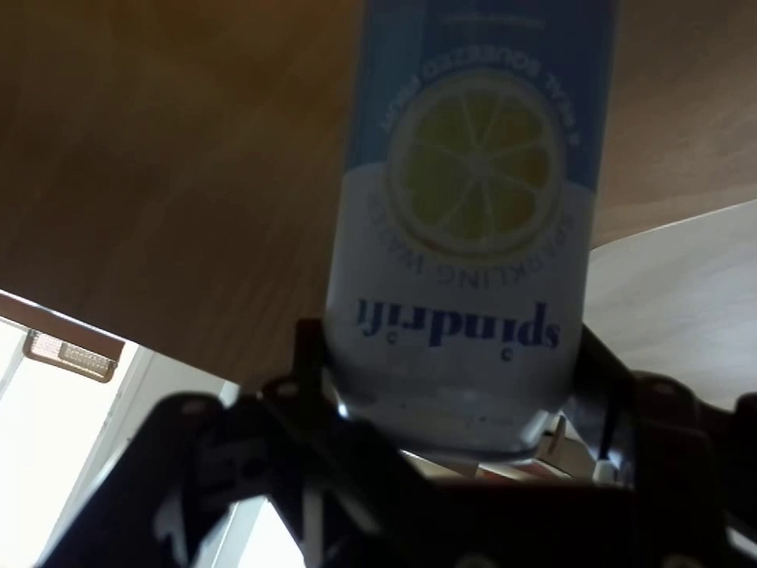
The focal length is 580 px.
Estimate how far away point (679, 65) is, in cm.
18.1
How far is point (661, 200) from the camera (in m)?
0.245
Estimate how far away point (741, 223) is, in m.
1.302
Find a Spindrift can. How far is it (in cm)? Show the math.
Location: (462, 239)
Endpoints: (340, 205), (589, 235)
Apparent size = sqrt((589 - 340)^2 + (235 - 205)^2) = 251 px
True size ≈ 5.6 cm
Distance from the camera = focal length * true size / apparent size = 580 * 5.6 / 251 = 12.9 cm
